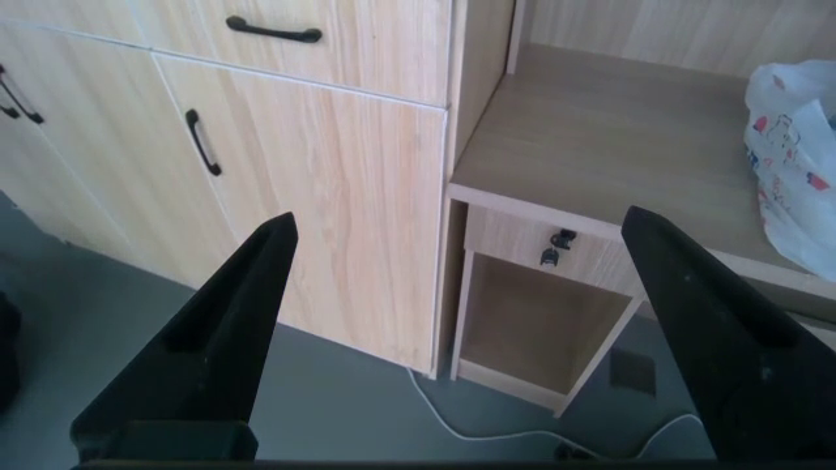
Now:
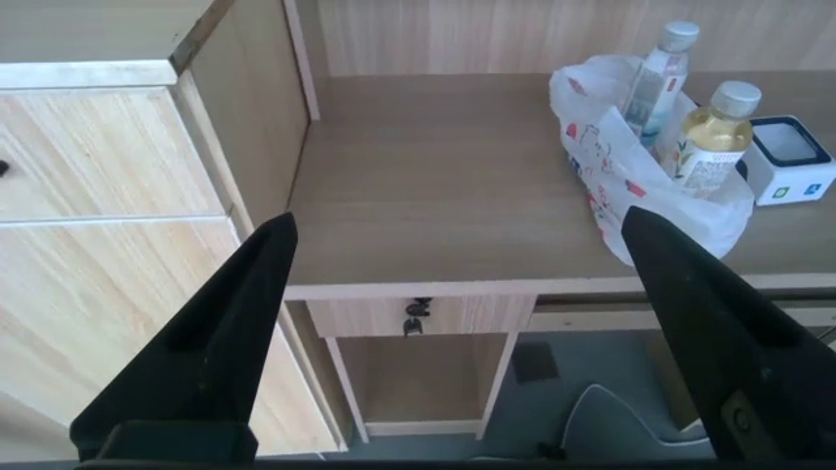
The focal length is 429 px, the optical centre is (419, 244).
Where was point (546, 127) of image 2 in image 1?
[732, 126]
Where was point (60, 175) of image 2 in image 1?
[349, 50]
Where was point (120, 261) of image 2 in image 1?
[352, 131]
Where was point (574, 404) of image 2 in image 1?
[663, 424]
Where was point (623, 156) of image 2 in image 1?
[813, 146]
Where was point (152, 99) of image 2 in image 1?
[438, 1]
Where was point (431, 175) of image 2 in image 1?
[604, 138]
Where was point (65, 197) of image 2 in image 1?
[343, 68]
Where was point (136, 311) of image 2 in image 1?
[342, 177]
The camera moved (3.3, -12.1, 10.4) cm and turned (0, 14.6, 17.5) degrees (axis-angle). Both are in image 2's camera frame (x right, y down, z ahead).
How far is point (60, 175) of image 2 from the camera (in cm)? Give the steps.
In image 1: (349, 50)
Lens distortion: small
Without the rotation = (349, 50) rotated by (0, -14.6, -17.5) degrees = (168, 82)
Shift in x = 168 − 60 = 108 px
Pixels from centre = 168 − 419 = -251 px
Depth = (focal length × move right − pixels from centre × move ahead) / shift = (429 × 3.3 − (-251) × 10.4) / 108 = (1415.7 − (-2610.4)) / 108 = 4026.1 / 108 = 37.3 cm
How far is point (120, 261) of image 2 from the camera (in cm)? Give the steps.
In image 1: (352, 131)
Lens distortion: small
Without the rotation = (352, 131) rotated by (0, -14.6, -17.5) degrees = (199, 166)
Shift in y = 166 − 261 = -95 px
Pixels from centre = 166 − 244 = -78 px
Depth = (focal length × move down − pixels from centre × move ahead) / shift = (429 × (-12.1) − (-78) × 10.4) / (-95) = (-5190.9 − (-811.2)) / (-95) = -4379.7 / (-95) = 46.1 cm
